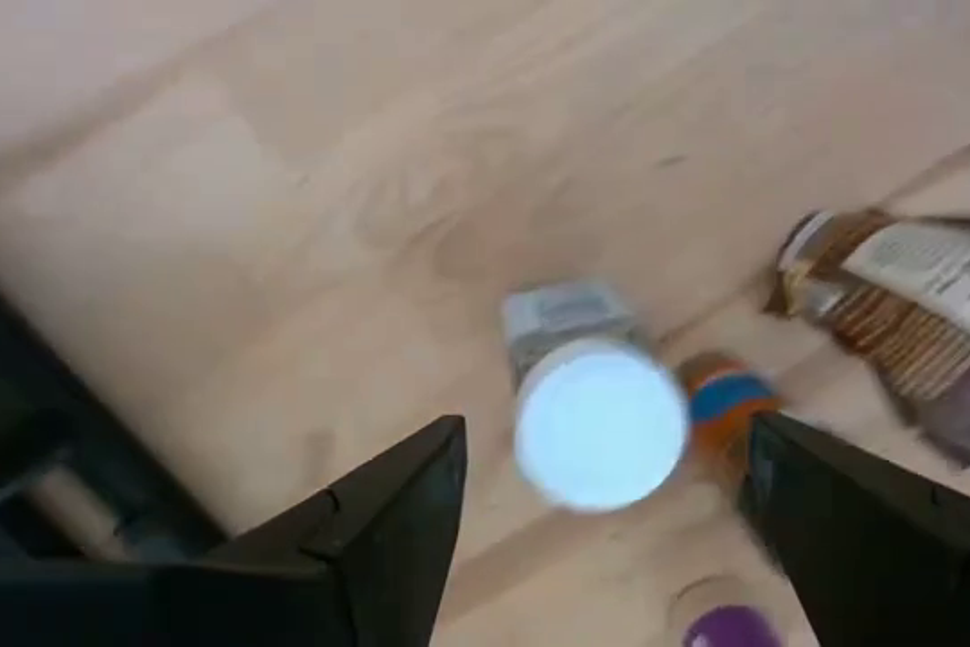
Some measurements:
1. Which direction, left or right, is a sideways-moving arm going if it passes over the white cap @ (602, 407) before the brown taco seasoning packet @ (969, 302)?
right
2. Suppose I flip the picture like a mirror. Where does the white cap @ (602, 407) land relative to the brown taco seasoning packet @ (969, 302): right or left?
right
